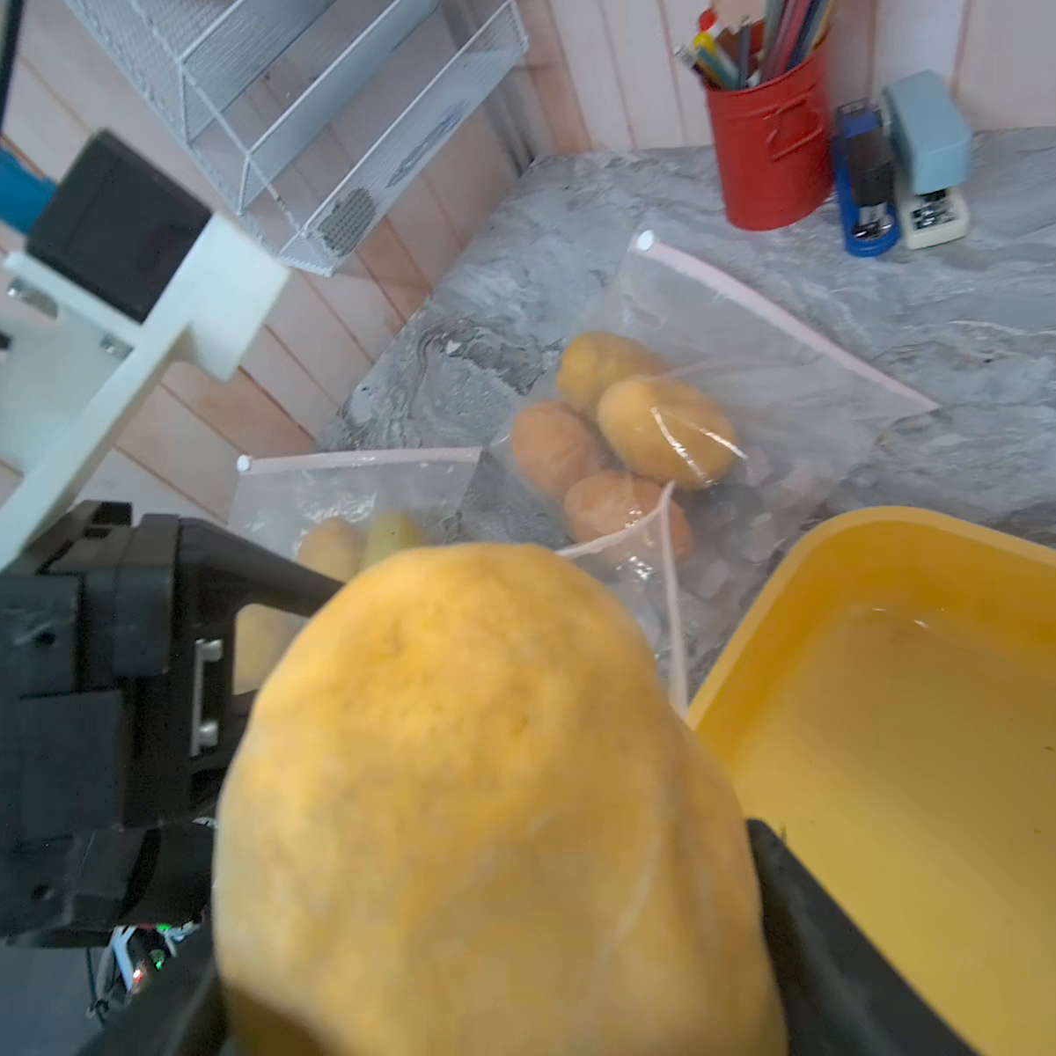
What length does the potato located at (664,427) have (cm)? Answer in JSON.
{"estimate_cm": 9.5}

